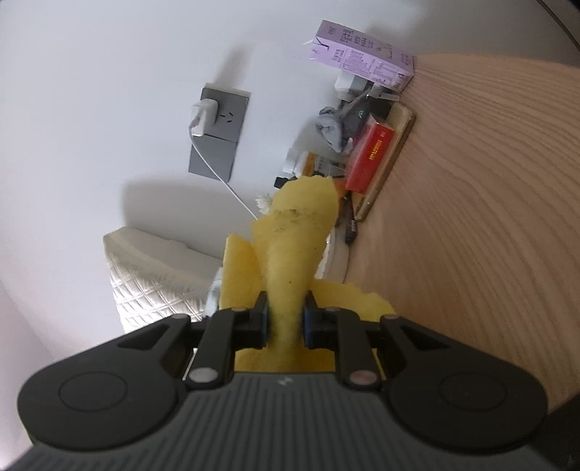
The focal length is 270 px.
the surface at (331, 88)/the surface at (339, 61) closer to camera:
The surface at (339, 61).
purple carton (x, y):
(363, 58)
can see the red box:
Yes.
